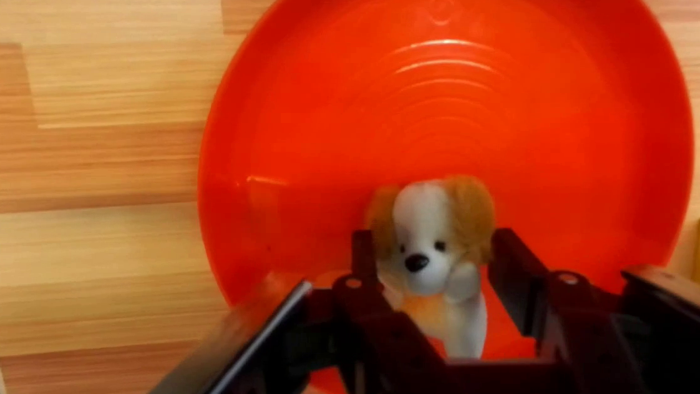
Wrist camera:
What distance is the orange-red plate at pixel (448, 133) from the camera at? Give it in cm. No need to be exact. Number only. 18
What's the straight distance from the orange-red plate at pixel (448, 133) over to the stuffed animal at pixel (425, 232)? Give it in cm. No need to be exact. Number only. 4
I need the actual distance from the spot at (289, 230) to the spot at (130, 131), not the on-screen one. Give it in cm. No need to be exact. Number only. 7
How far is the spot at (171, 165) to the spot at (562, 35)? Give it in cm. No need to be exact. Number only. 16
